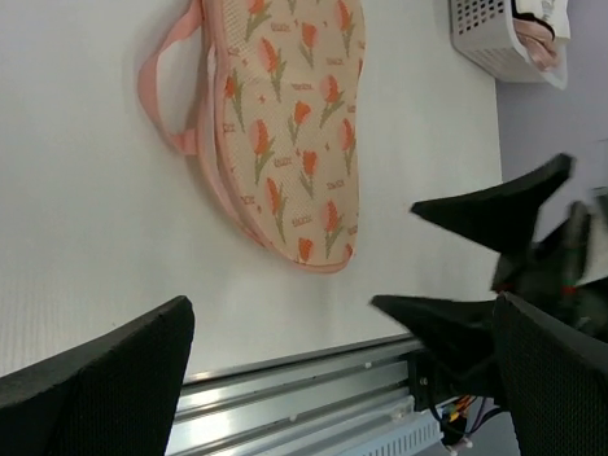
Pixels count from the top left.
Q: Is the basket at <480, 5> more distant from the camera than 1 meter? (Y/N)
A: N
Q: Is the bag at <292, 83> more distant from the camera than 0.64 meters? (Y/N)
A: N
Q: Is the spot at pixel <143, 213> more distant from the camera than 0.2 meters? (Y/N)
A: Y
